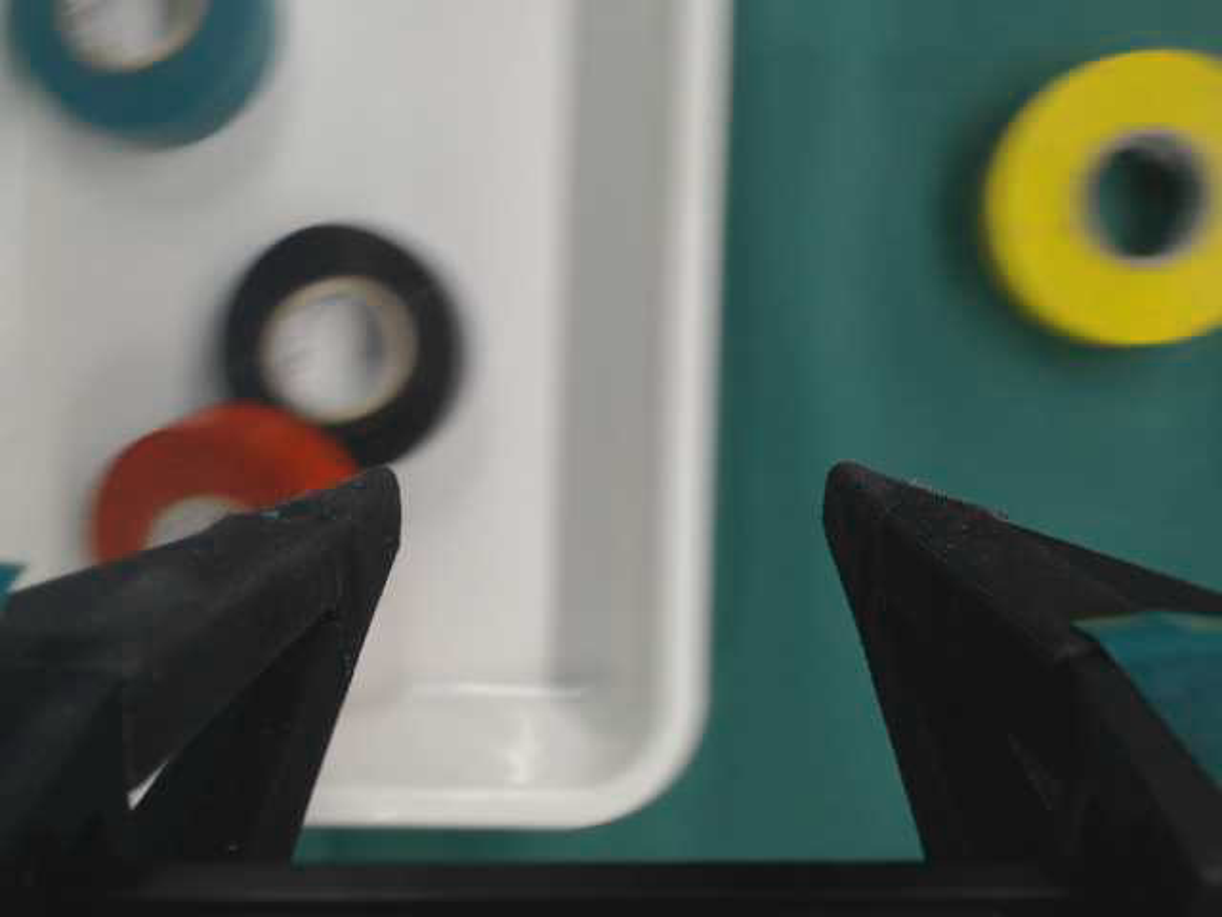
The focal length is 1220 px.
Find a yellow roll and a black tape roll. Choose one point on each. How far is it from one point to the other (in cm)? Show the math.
Yellow roll: at (1089, 291), depth ≈ 31.2 cm
Black tape roll: at (333, 258), depth ≈ 32.3 cm
Offset across the image ≈ 19.7 cm
Depth offset = 32.3 - 31.2 = 1.1 cm
Distance = sqrt(offset across the image^2 + depth offset^2) = sqrt(19.7^2 + 1.1^2) = 19.7 cm
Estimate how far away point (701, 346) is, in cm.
29.9
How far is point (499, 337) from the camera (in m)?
0.341
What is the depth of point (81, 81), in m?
0.331
